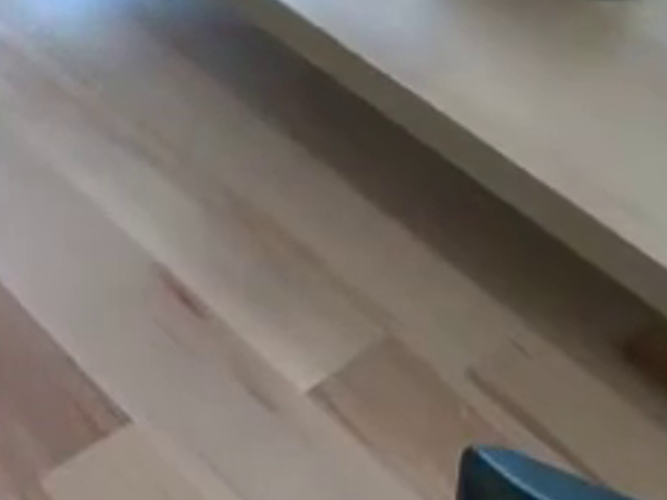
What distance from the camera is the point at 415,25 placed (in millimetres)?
321

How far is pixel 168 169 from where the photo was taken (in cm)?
30.2

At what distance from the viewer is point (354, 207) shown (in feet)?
1.03

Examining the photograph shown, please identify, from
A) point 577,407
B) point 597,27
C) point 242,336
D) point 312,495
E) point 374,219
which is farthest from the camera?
point 597,27

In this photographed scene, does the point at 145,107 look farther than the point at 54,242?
Yes

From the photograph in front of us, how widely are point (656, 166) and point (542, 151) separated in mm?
35

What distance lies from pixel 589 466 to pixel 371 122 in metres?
0.15

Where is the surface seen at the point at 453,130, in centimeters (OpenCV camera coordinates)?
(3.2, -3.3, 28.7)

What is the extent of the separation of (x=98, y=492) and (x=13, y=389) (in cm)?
3.5

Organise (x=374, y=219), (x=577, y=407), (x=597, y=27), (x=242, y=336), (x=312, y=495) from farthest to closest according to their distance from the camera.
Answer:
(x=597, y=27)
(x=374, y=219)
(x=577, y=407)
(x=242, y=336)
(x=312, y=495)

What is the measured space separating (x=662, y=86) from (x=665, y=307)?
96mm

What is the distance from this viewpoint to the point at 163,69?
1.119 ft

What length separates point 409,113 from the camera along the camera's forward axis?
29.3 cm

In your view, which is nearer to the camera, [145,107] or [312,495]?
[312,495]

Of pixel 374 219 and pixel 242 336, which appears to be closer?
pixel 242 336

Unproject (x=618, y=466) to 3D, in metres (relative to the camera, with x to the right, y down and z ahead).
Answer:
(0.073, 0.058, 0.270)

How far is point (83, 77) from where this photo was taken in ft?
1.06

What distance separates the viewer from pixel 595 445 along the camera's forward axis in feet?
0.89

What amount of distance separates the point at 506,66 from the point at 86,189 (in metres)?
0.14

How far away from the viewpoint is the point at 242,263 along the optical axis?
28.0 cm

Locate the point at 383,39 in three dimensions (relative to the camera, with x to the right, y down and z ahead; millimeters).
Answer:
(13, -64, 308)

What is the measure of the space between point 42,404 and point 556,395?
0.471 ft

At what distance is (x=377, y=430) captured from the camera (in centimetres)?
25.1
